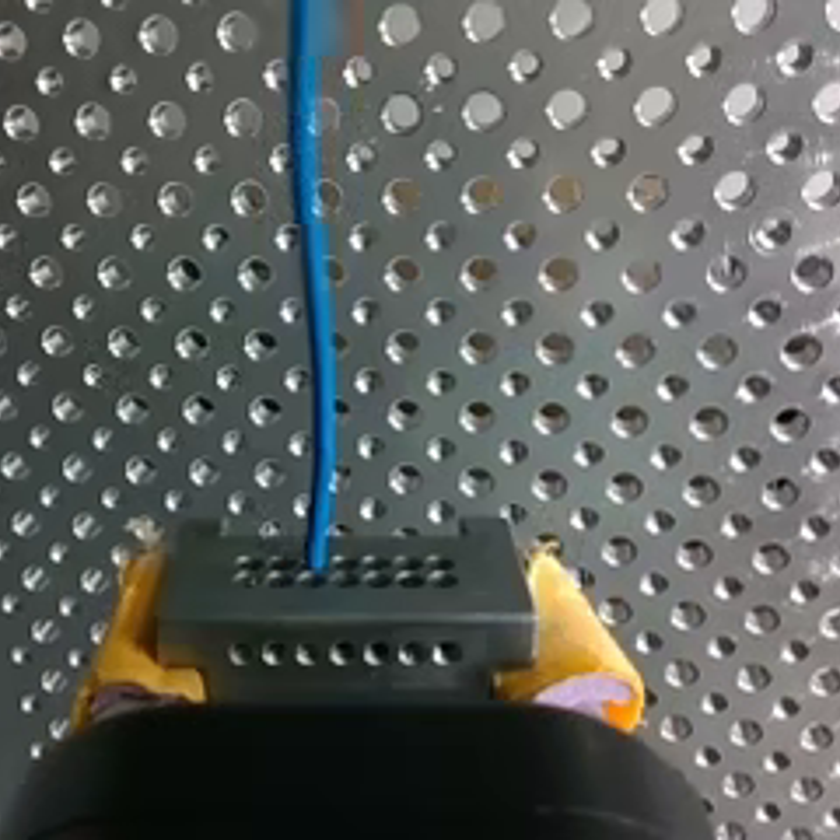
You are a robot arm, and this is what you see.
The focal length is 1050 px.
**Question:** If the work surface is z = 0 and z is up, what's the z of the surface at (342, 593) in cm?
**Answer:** 17.3

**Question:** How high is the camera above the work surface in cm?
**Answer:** 27.1

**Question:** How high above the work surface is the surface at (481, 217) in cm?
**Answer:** 0.0

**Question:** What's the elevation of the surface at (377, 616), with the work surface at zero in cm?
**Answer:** 17.6

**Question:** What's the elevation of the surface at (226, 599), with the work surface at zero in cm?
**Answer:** 17.5

